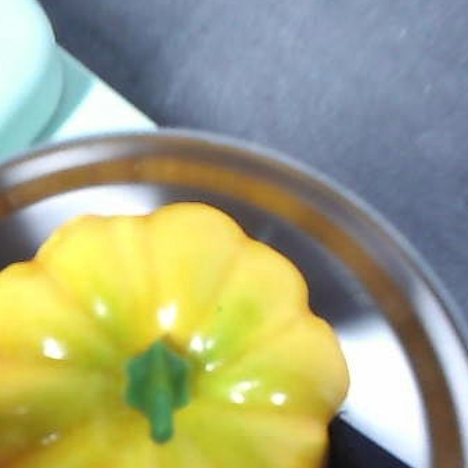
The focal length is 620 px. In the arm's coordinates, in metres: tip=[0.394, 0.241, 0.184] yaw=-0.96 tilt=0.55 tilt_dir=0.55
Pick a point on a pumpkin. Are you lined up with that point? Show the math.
Pumpkin: pixel (154, 403)
Where the gripper would land: (150, 440)
Gap right in the image ≈ -0.001 m
Gap up in the image ≈ 0.008 m
Image right, in the arm's axes = (cos(yaw), sin(yaw)) = (cos(-0.96), sin(-0.96)) = (0.574, -0.819)
Image up, in the arm's axes = (-sin(yaw), cos(yaw)) = (0.819, 0.574)
Move = gap right · image right + gap up · image up = -0.001 · (0.574, -0.819) + 0.008 · (0.819, 0.574) = (0.006, 0.005) m
New position = tip + move = (0.394, 0.241) + (0.006, 0.005) = (0.400, 0.246) m
Length of the move = √(0.006² + 0.005²) = 0.008 m
Lined up (within 0.02 m)? 0.008 < 0.02, so yes
